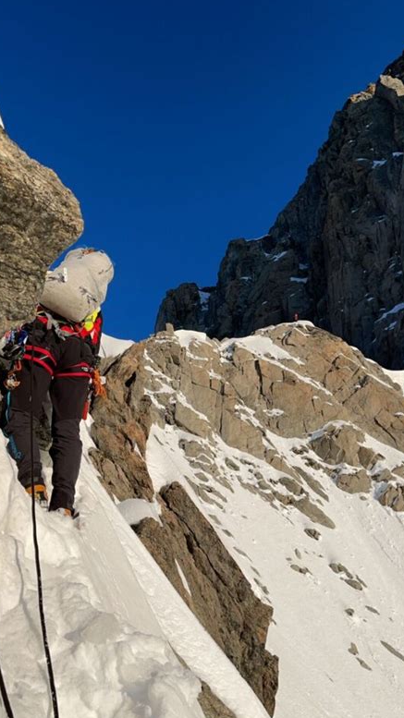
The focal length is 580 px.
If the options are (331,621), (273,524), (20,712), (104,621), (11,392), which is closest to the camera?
(20,712)

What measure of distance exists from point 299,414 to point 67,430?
47833 mm

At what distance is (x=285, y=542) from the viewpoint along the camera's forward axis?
36289mm

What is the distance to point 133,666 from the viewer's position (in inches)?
116

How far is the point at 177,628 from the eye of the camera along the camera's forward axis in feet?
15.9

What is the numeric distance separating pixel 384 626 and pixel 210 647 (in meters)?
31.9

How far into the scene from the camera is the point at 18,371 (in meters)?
5.08

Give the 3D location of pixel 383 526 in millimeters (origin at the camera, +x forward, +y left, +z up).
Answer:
(43545, -13556, -12517)

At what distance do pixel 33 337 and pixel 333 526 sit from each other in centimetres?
3981

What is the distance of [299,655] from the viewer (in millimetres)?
24640

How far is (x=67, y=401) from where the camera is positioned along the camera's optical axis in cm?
531

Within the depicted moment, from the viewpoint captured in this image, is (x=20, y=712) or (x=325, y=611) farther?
(x=325, y=611)

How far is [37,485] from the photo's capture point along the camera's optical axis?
14.6ft

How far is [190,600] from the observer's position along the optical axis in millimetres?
11757

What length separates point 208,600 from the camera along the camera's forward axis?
41.9 ft

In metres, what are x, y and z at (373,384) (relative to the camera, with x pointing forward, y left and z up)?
(55.18, -16.27, -2.46)

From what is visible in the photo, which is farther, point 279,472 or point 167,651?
point 279,472

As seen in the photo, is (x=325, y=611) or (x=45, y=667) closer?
(x=45, y=667)

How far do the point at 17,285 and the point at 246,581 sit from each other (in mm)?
12969

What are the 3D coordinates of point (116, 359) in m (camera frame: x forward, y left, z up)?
(31.69, 4.68, -0.05)

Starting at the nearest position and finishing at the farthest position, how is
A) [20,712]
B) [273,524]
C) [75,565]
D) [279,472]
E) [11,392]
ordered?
[20,712]
[75,565]
[11,392]
[273,524]
[279,472]

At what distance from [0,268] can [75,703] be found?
3.09 m

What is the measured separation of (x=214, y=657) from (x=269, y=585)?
27.4m
